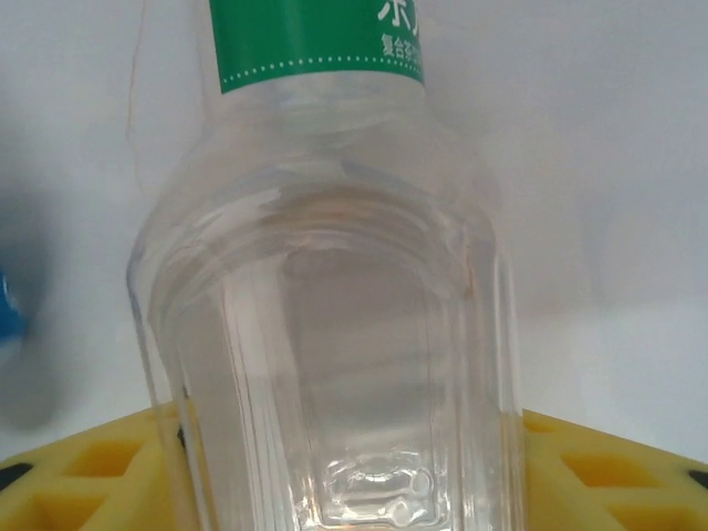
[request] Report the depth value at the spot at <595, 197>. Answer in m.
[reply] ~0.116 m
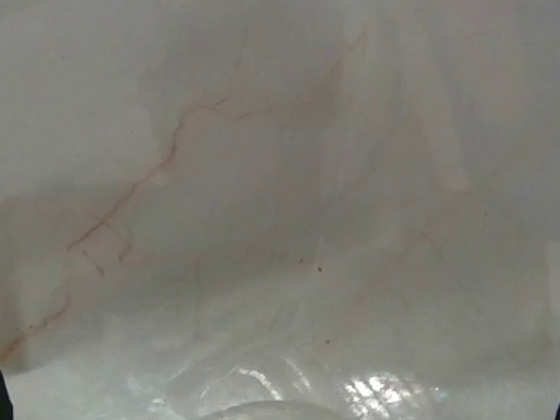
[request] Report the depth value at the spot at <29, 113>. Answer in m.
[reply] ~0.089 m
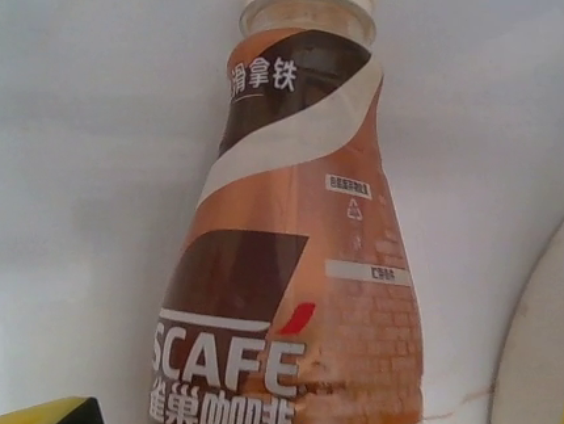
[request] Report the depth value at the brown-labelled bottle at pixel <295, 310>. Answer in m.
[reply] ~0.091 m
